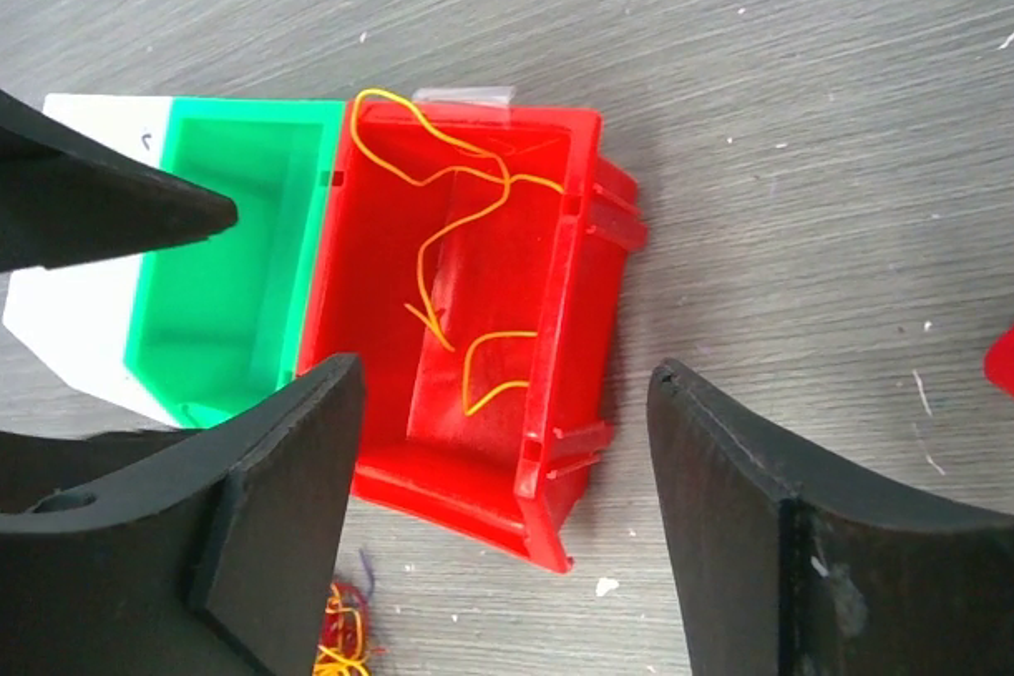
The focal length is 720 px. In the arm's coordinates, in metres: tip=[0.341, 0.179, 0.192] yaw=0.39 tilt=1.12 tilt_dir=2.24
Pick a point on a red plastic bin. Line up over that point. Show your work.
Red plastic bin: pixel (482, 472)
Where the gripper would land: (715, 390)
Error right in the picture ≈ -0.106 m
Error up in the picture ≈ -0.037 m
Picture right, in the arm's axes = (cos(yaw), sin(yaw)) = (cos(0.39), sin(0.39)) = (0.925, 0.380)
Picture up, in the arm's axes = (-sin(yaw), cos(yaw)) = (-0.380, 0.925)
Move = error right × picture right + error up × picture up = -0.106 × (0.925, 0.380) + (-0.037) × (-0.380, 0.925) = (-0.084, -0.075) m
Goal = tip + move = (0.341, 0.179) + (-0.084, -0.075) = (0.257, 0.104) m
Distance to move = √((-0.084)² + (-0.075)²) = 0.113 m
Lined up already (within 0.02 m)? 0.113 ≥ 0.02, so no
